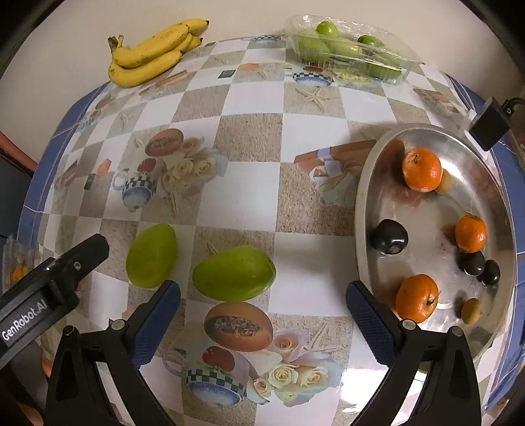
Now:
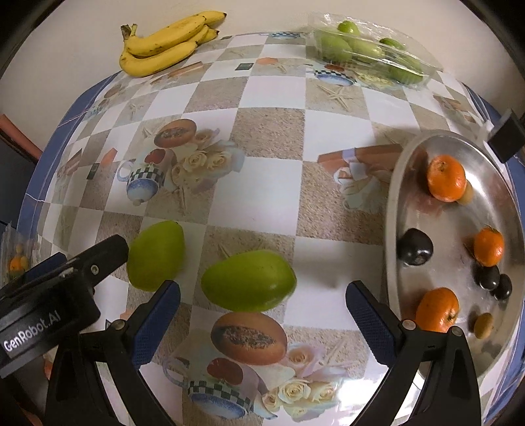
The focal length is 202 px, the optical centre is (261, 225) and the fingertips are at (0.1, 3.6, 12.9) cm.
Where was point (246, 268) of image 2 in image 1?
[231, 263]
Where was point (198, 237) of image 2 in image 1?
[189, 237]
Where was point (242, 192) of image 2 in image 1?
[226, 195]
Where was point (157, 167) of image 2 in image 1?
[149, 176]
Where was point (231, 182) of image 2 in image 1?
[216, 186]
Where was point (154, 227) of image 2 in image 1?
[148, 230]
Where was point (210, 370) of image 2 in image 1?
[205, 358]
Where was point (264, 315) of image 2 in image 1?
[250, 305]
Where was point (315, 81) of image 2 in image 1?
[293, 84]
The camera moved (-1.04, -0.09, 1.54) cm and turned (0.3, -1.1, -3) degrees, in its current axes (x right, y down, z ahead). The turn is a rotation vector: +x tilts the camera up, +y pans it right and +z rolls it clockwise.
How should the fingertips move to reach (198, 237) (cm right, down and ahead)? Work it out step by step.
Same point in image 1: (189, 237)
Lens distortion: small
Without the rotation = (189, 237) rotated by (-0.3, 1.1, 3) degrees = (193, 234)
Parallax in x = 193 − 198 = -5 px, too small to triangulate
Depth ≈ 14.6 cm
Right of the camera ≈ -4.8 cm
Down from the camera ≈ 0.9 cm
Offset = (right, down, depth) − fingertips = (-4.8, 0.9, 14.6) − (0.1, 3.6, 12.9) = (-4.9, -2.7, 1.7) cm
Would closing now pinch that exact spot? no
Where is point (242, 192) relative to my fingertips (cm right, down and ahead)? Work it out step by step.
Same point in image 1: (226, 195)
Lens distortion: too large to triangulate
Depth ≈ 15.1 cm
Right of the camera = (x − centre x) × depth ÷ focal length = (242 − 261) × 15.1 ÷ 202 = -1.4 cm
Down from the camera = (y − centre y) × depth ÷ focal length = (192 − 225) × 15.1 ÷ 202 = -2.5 cm
Offset = (right, down, depth) − fingertips = (-1.4, -2.5, 15.1) − (0.1, 3.6, 12.9) = (-1.5, -6.1, 2.2) cm
Would closing now pinch that exact spot? no
